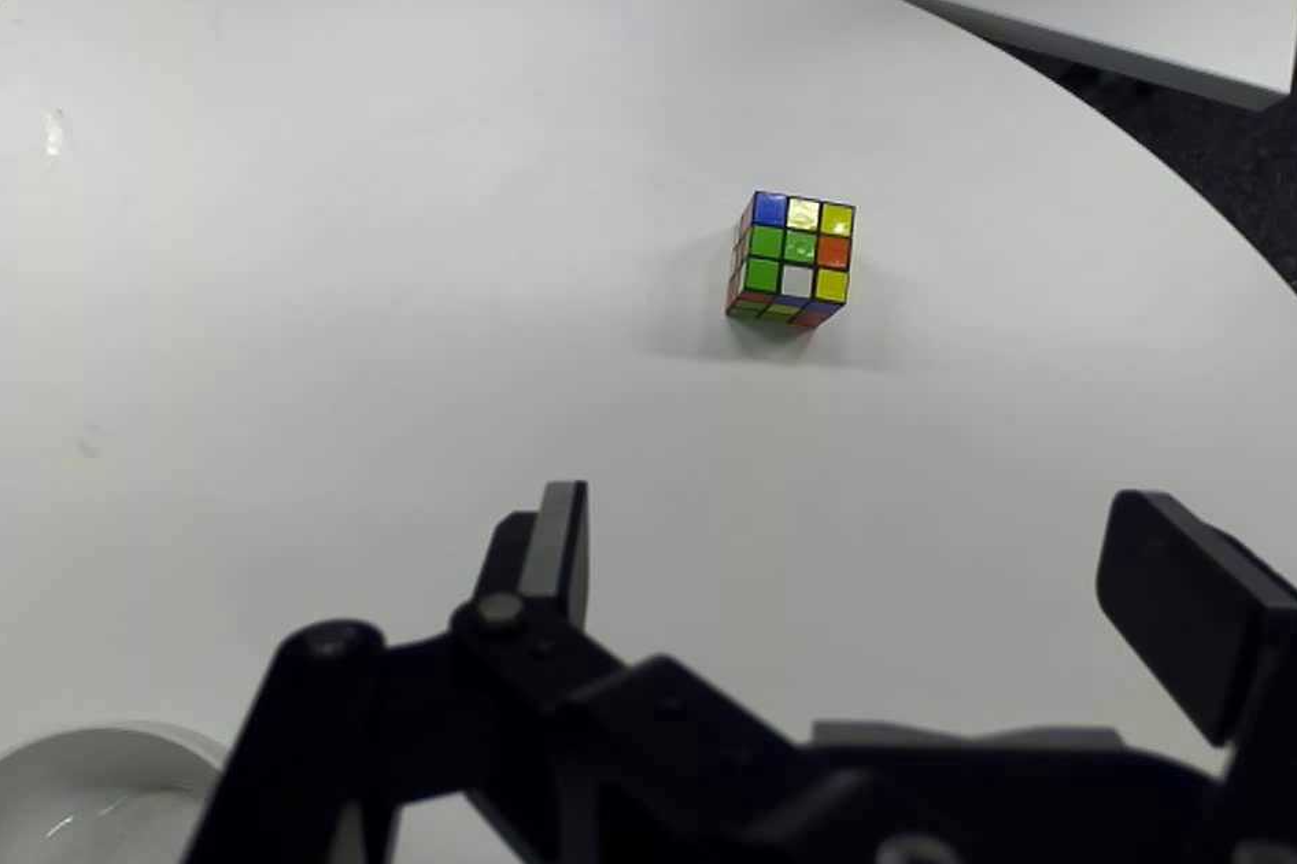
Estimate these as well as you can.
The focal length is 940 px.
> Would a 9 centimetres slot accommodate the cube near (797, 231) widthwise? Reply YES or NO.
YES.
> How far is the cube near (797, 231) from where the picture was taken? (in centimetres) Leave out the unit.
47.6
